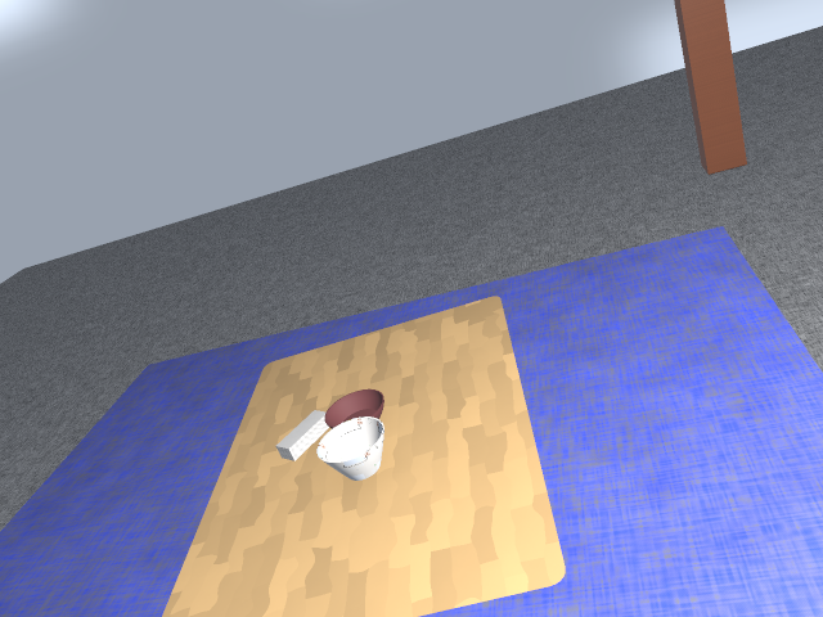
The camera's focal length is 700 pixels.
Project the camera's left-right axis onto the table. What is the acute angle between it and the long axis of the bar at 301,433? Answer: ~53 deg
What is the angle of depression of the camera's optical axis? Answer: ~24 deg
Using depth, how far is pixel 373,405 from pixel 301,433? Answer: ~4 in
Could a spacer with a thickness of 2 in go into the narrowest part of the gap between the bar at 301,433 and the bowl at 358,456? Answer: yes
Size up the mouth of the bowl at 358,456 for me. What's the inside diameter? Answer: ~3 in
